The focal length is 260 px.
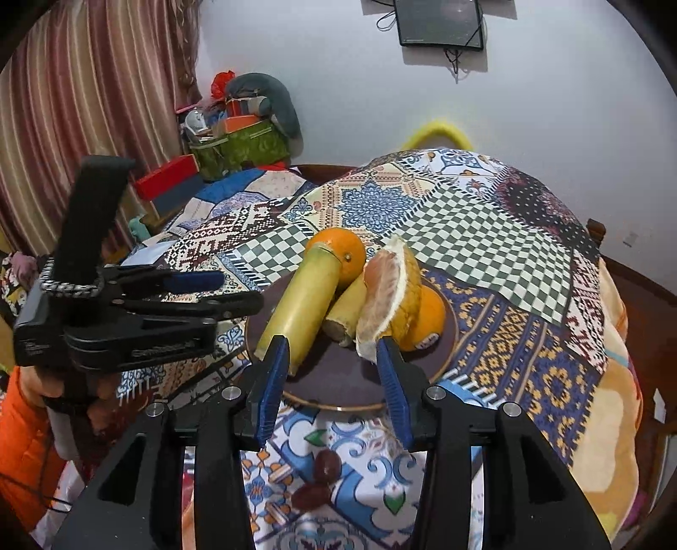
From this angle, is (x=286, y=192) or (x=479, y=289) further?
(x=286, y=192)

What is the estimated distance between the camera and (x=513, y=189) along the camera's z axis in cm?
38.3

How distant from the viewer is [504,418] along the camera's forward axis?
0.055m

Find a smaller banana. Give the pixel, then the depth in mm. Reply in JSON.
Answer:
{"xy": [345, 311], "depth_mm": 213}

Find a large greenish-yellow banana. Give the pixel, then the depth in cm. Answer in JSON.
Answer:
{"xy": [301, 305], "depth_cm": 19.8}

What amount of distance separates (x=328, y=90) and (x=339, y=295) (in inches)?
57.06

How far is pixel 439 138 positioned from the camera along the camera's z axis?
1.089 m

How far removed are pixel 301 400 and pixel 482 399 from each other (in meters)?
0.138

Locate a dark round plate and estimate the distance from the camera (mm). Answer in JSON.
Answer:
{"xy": [339, 381], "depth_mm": 195}

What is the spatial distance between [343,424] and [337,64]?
1553 millimetres

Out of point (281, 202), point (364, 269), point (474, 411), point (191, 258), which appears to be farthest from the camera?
point (281, 202)

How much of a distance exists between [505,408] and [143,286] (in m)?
0.221

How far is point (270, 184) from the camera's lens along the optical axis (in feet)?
3.018

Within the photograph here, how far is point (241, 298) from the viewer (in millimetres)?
173

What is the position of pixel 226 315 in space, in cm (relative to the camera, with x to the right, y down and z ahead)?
(-6.6, 2.2, 15.6)

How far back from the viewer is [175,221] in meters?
0.864

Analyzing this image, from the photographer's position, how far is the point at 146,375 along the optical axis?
0.205 meters

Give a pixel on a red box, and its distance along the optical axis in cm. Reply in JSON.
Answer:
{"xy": [169, 180], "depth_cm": 88.1}

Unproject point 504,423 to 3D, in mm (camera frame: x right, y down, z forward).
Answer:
(49, 40, 53)

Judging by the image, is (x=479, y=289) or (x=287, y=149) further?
(x=287, y=149)

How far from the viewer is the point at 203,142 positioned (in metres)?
1.340

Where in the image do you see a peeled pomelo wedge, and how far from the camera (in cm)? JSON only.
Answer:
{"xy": [385, 296], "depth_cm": 17.8}
